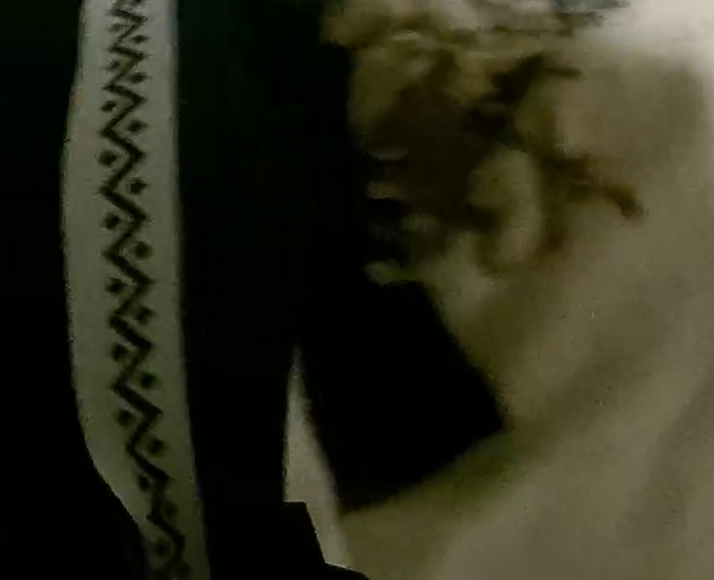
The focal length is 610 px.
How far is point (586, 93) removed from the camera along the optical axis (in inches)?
5.30

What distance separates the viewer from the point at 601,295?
13.0 cm

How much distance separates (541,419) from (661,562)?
1.78 inches

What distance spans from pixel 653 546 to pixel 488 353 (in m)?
0.059

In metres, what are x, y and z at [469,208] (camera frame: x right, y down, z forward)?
(0.027, -0.019, 0.140)

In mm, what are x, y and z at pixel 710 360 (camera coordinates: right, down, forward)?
(81, 12, 120)

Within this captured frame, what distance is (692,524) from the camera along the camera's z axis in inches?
4.60

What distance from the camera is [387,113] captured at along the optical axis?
0.148 m

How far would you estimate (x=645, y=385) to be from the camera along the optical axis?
0.408ft

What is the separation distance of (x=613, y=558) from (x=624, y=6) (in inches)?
5.12

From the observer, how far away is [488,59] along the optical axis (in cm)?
14.2

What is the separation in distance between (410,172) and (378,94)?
2.3cm

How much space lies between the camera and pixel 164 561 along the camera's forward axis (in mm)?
77

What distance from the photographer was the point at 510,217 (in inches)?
5.40

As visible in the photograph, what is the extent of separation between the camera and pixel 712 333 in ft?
0.395

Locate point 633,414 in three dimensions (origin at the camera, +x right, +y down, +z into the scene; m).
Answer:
(0.063, 0.025, 0.124)

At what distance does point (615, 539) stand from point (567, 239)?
67mm
